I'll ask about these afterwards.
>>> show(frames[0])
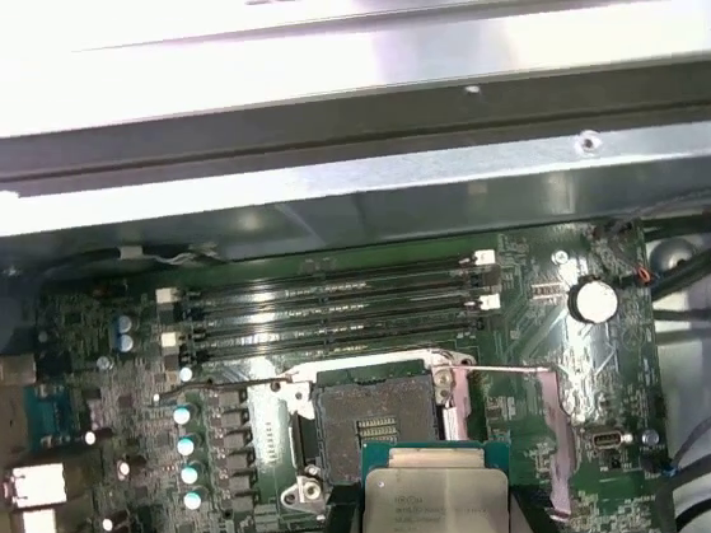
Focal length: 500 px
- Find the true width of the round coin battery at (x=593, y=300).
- 24 mm
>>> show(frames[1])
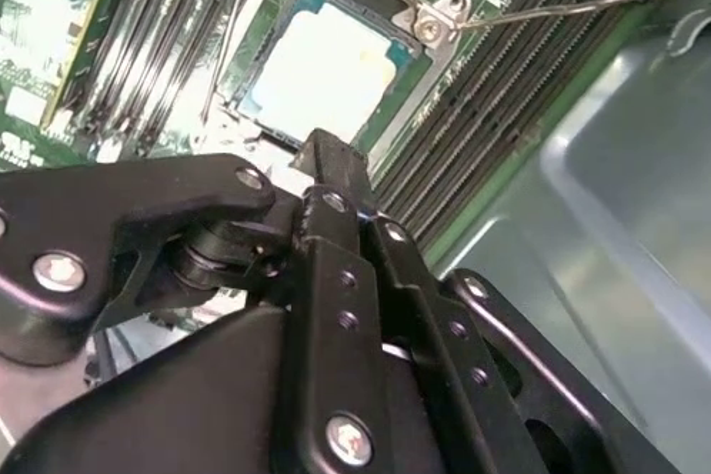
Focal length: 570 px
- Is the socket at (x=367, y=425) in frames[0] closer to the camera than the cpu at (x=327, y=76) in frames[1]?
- No
